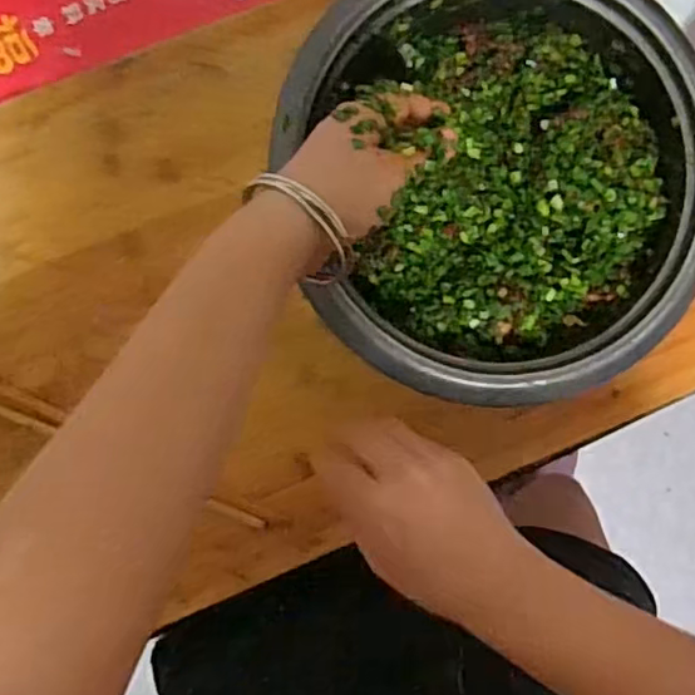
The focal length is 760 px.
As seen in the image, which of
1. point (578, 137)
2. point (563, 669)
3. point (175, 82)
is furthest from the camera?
point (175, 82)

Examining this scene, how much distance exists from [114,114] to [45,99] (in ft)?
0.15

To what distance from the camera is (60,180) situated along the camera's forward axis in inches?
20.91

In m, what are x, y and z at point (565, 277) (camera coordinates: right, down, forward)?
(0.136, -0.043, 0.456)

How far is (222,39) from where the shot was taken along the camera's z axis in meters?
0.53

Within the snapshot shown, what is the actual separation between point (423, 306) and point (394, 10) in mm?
172

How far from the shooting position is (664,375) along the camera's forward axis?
539 mm

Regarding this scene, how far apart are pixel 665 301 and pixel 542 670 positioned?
8.28 inches

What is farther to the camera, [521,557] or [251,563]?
[251,563]

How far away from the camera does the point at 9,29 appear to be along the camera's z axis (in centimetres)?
55.3

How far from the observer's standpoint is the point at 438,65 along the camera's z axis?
479mm

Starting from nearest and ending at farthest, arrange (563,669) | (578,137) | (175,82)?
(563,669) → (578,137) → (175,82)

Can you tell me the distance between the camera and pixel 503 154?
47.4 cm

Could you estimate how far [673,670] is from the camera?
0.35 meters

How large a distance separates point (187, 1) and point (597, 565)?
1.894ft

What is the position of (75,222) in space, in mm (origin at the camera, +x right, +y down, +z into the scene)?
(-181, -86, 535)

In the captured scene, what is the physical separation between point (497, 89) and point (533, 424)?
9.20 inches

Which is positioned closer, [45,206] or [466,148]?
[466,148]

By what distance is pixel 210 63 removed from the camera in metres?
0.53

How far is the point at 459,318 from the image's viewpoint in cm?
45.8

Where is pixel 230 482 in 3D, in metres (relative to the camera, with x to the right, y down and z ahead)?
(-0.076, 0.090, 0.528)

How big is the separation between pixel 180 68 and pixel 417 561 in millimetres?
366
